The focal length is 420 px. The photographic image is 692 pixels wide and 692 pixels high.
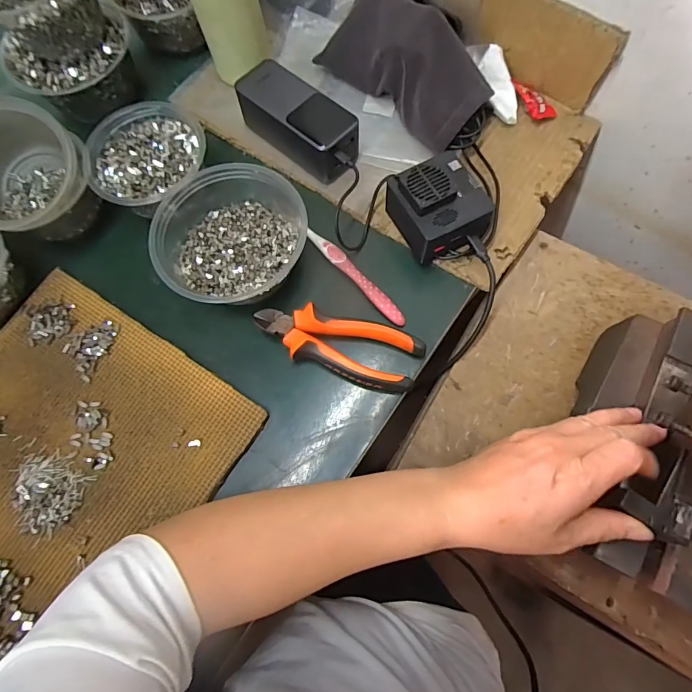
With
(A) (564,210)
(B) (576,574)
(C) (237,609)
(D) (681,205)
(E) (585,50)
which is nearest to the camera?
(C) (237,609)

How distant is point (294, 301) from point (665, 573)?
35.6cm

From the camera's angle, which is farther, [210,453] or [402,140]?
[402,140]

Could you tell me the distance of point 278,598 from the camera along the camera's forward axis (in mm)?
267

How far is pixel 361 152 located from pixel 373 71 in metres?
0.078

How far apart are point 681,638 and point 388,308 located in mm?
351

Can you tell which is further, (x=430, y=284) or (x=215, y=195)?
(x=430, y=284)

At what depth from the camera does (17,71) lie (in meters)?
0.417

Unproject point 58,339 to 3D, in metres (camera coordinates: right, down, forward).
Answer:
(-0.272, -0.006, 0.397)

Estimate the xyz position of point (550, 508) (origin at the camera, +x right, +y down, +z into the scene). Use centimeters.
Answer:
(12.5, 9.9, 25.6)

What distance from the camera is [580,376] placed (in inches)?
15.42

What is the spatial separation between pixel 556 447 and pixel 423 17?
40.8 centimetres

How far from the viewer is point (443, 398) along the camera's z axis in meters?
0.395

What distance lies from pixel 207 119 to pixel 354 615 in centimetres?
54.0

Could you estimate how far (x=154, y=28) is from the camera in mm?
460

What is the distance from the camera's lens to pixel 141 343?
15.46 inches

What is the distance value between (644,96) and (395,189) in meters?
0.268

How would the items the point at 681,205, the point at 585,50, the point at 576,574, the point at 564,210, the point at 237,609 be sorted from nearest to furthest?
the point at 237,609, the point at 576,574, the point at 585,50, the point at 681,205, the point at 564,210

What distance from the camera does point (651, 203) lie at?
49.3 cm

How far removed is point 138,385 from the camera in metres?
0.380

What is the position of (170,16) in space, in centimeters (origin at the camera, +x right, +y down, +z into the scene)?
(-18.8, -35.3, 44.9)

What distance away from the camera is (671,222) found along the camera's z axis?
19.71 inches

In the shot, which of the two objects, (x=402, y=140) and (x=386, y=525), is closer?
(x=386, y=525)
